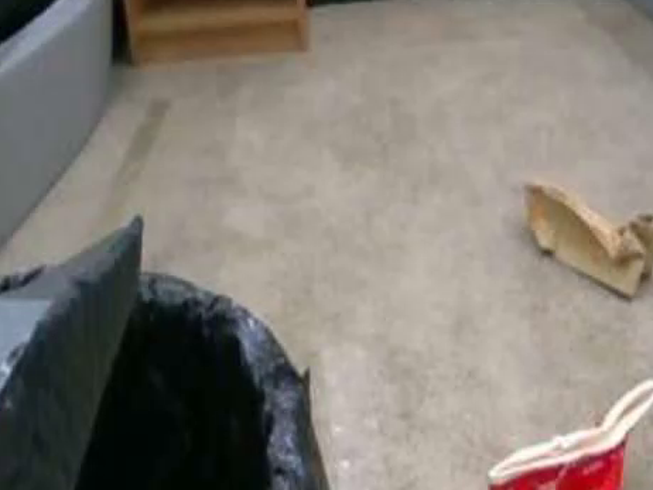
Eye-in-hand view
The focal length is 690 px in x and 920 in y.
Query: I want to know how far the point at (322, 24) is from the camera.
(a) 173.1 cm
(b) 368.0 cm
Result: (a) 173.1 cm
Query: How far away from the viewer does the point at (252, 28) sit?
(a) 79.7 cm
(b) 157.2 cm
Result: (b) 157.2 cm
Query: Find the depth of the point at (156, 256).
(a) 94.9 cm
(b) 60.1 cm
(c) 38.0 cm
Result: (a) 94.9 cm
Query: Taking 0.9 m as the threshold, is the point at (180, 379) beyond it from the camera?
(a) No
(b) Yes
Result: (a) No
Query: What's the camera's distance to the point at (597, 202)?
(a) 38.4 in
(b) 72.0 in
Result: (a) 38.4 in
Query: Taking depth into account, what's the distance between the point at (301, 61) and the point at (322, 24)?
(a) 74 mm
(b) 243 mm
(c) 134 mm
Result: (b) 243 mm
